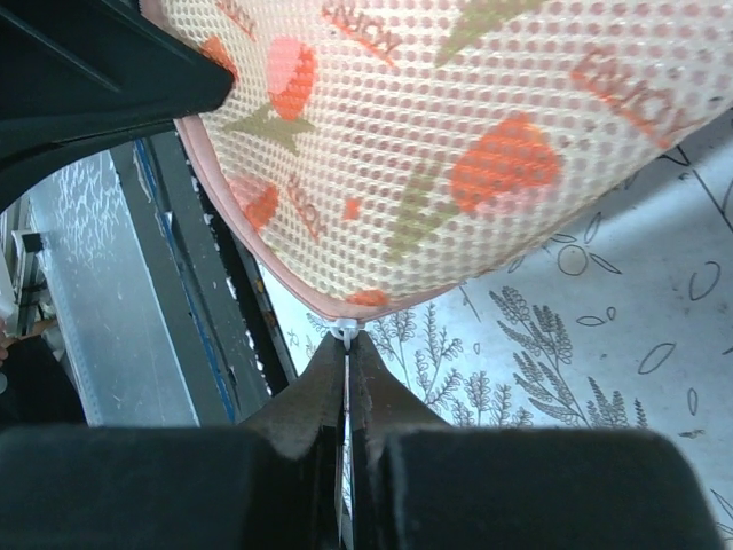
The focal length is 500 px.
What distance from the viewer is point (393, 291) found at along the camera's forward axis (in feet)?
0.393

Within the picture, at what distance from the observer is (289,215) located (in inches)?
5.46

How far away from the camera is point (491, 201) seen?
103 millimetres

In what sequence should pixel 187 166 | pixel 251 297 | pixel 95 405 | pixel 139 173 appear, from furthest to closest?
pixel 95 405 → pixel 139 173 → pixel 187 166 → pixel 251 297

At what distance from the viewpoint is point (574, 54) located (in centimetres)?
9.1

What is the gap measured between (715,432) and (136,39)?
0.670 feet

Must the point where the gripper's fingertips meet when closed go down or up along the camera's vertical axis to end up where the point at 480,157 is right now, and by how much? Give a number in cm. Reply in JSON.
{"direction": "up", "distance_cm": 4.4}

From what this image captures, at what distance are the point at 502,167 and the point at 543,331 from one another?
77 mm

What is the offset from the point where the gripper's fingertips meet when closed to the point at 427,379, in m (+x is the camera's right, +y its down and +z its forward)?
(0.030, 0.022, 0.052)

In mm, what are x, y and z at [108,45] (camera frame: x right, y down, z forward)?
(-84, -74, 157)

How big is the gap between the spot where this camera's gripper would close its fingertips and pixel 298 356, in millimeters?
124

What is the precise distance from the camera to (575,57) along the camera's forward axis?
91 mm

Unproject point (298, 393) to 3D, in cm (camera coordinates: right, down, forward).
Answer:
(-1.3, 2.3, 9.5)

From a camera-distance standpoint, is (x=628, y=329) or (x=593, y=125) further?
(x=628, y=329)

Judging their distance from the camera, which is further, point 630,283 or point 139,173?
point 139,173

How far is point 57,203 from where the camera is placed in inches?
23.65

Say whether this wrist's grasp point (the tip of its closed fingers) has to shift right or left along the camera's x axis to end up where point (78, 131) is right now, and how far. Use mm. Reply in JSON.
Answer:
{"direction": "left", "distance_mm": 91}

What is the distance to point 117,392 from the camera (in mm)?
544

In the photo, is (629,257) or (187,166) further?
(187,166)

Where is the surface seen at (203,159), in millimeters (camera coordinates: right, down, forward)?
(-53, -38, 160)

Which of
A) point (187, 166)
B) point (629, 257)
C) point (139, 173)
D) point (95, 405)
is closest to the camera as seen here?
point (629, 257)

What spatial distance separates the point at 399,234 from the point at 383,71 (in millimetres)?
38

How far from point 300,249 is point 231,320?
0.196 metres

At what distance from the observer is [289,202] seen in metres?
0.139

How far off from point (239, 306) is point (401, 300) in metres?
0.204

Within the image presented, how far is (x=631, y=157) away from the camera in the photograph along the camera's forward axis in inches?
3.68

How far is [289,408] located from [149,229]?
0.342 metres
